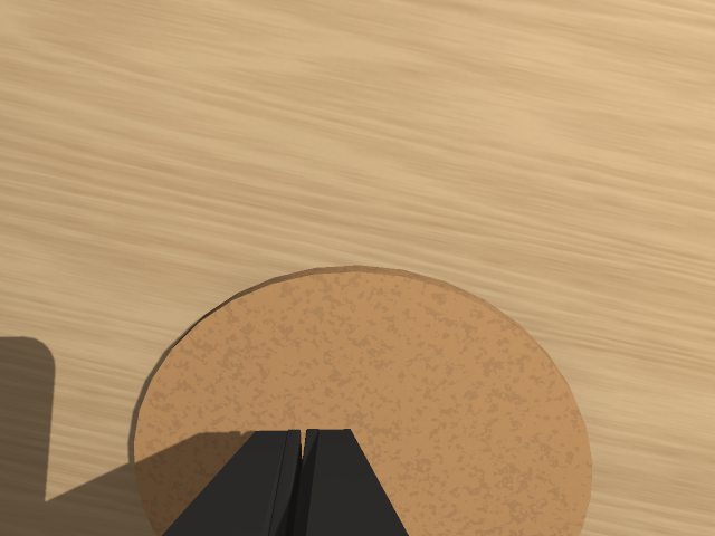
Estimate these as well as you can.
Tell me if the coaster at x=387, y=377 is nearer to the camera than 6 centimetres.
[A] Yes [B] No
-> B
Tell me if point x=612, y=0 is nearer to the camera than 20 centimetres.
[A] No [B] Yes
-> B
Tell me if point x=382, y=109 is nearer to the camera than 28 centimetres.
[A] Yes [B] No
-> A
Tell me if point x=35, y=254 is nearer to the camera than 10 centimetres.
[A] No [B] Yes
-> A
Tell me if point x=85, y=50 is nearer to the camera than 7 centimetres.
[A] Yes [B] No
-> B
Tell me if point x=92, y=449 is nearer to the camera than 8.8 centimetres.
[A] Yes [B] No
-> B
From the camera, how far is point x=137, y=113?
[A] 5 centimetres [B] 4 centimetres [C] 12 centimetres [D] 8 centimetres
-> C
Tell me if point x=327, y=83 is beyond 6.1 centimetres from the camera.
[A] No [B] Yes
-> B
